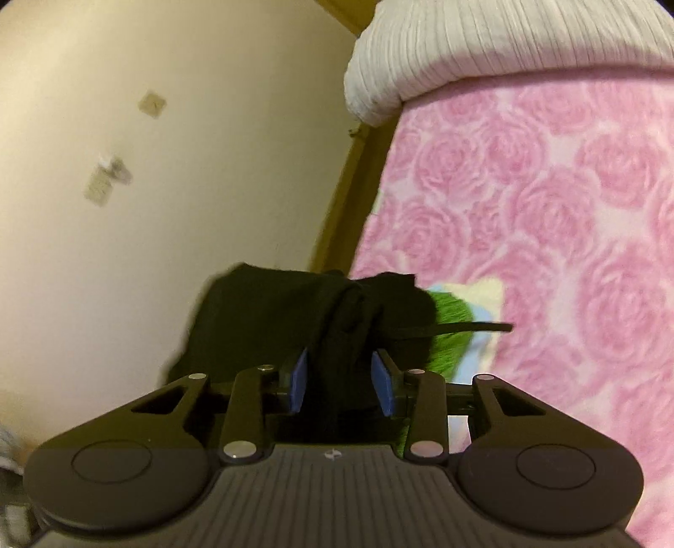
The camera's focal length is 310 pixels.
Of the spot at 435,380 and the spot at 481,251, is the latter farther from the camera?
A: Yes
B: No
A
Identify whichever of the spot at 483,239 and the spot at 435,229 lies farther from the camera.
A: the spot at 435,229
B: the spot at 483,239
A
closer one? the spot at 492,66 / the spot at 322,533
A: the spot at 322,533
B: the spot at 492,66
A
